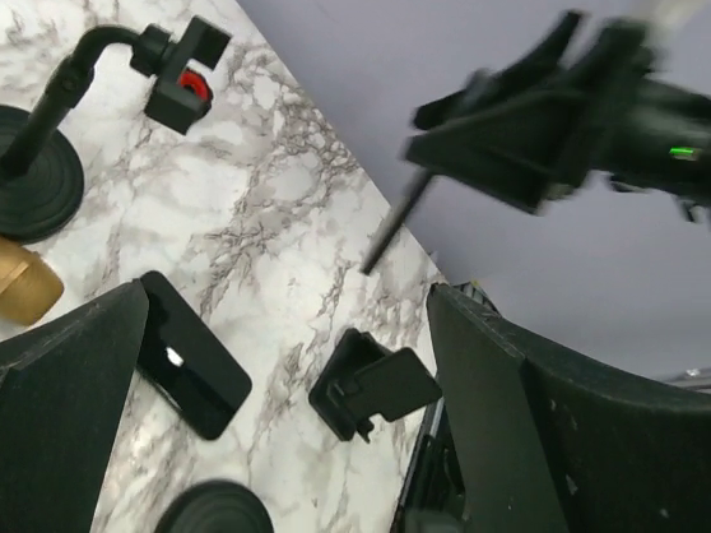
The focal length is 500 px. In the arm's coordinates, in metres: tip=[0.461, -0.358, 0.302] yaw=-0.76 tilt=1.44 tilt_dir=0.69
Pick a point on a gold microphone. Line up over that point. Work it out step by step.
Gold microphone: at (15, 284)
Going straight down, the gripper lands at: (11, 416)
Error right in the image ~ -0.029 m
Error up in the image ~ 0.072 m
Image right, in the arm's axes = (cos(yaw), sin(yaw)) = (cos(-0.76), sin(-0.76)) = (0.725, -0.689)
Image up, in the arm's axes = (-sin(yaw), cos(yaw)) = (0.689, 0.725)
Move = error right * image right + error up * image up = -0.029 * (0.725, -0.689) + 0.072 * (0.689, 0.725) = (0.029, 0.072) m
Goal = tip + move = (0.461, -0.358) + (0.029, 0.072) = (0.490, -0.286) m
Distance to move = sqrt(0.029**2 + 0.072**2) = 0.078 m
Lined up before the move (within 0.02 m)? 0.078 >= 0.02, so no
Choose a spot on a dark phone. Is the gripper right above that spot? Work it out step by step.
Dark phone: at (196, 374)
Going straight down, the gripper lands at: (11, 416)
Error right in the image ~ 0.134 m
Error up in the image ~ 0.050 m
Image right, in the arm's axes = (cos(yaw), sin(yaw)) = (cos(-0.76), sin(-0.76)) = (0.725, -0.689)
Image up, in the arm's axes = (-sin(yaw), cos(yaw)) = (0.689, 0.725)
Move = error right * image right + error up * image up = 0.134 * (0.725, -0.689) + 0.050 * (0.689, 0.725) = (0.132, -0.056) m
Goal = tip + move = (0.461, -0.358) + (0.132, -0.056) = (0.593, -0.414) m
Distance to move = sqrt(0.132**2 + (-0.056)**2) = 0.143 m
Lined up (within 0.02 m)? 0.143 >= 0.02, so no
